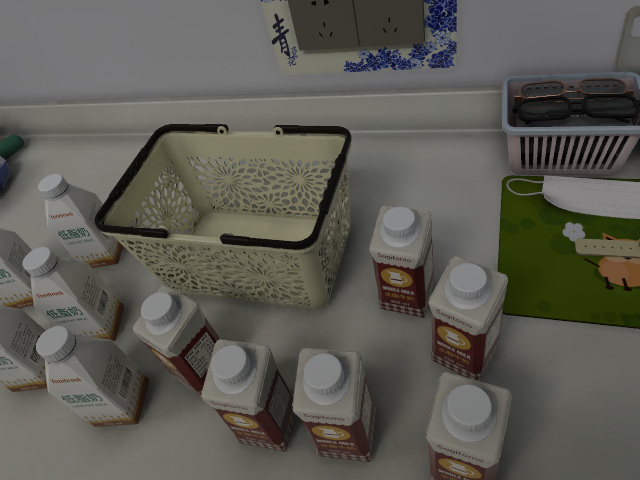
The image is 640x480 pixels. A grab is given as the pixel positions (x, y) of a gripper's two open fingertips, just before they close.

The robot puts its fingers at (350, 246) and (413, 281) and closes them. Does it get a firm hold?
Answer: No

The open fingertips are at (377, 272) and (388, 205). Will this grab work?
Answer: Yes

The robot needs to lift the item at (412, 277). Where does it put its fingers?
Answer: [[364, 233], [439, 245]]

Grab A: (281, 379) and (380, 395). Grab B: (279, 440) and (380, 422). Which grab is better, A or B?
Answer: A

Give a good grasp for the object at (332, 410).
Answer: [[285, 385], [375, 391]]

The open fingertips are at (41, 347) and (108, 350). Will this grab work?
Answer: Yes

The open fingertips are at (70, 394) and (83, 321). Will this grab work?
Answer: Yes

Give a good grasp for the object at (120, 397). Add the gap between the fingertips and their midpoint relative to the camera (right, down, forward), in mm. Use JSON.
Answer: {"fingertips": [[47, 391], [76, 329]], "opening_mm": 65, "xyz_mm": [-244, 113, 496]}

